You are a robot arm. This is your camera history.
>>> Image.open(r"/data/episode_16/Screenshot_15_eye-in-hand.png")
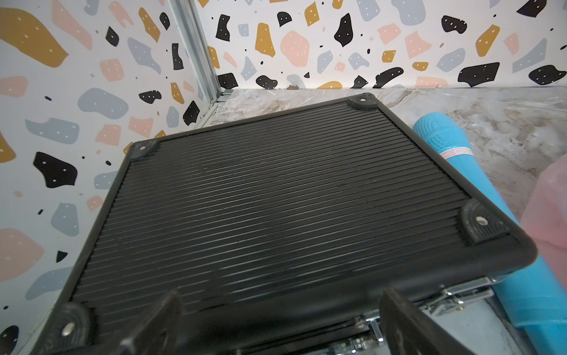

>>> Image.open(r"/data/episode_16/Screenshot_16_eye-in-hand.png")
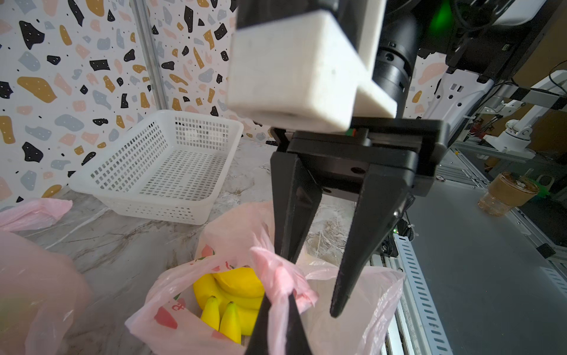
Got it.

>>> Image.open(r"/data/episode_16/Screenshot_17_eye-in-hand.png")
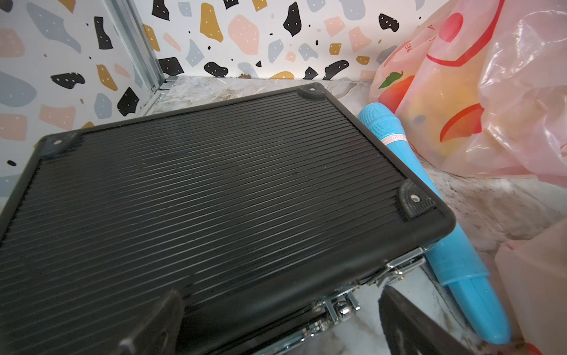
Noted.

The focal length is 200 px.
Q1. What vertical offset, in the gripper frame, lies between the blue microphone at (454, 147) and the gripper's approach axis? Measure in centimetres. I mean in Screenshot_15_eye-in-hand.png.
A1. I'd say 2.9 cm up.

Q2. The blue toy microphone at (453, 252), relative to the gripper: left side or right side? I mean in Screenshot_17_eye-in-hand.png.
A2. Right, as far as I can tell.

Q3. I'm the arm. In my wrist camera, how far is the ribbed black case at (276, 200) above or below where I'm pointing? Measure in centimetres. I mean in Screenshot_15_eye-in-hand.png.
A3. Shift 0.9 cm up to line up.

